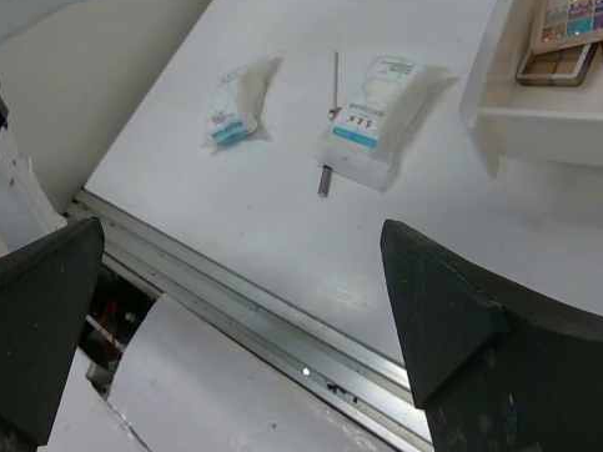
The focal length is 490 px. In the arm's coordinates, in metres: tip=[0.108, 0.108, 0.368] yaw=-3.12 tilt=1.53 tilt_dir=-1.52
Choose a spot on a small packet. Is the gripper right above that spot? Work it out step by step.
Small packet: pixel (360, 146)
Going straight down, the gripper lands at: (494, 422)
Error right in the image ≈ -0.065 m
Error up in the image ≈ 0.290 m
Image right, in the arm's axes = (cos(yaw), sin(yaw)) = (cos(-3.12), sin(-3.12)) = (-1.000, -0.022)
Image up, in the arm's axes = (-sin(yaw), cos(yaw)) = (0.022, -1.000)
Move = error right * image right + error up * image up = -0.065 * (-1.000, -0.022) + 0.290 * (0.022, -1.000) = (0.071, -0.289) m
New position = tip + move = (0.108, 0.108) + (0.071, -0.289) = (0.179, -0.181) m
Distance to move = sqrt(0.071^2 + (-0.289)^2) = 0.298 m
Lined up (within 0.02 m)? 0.298 >= 0.02, so no
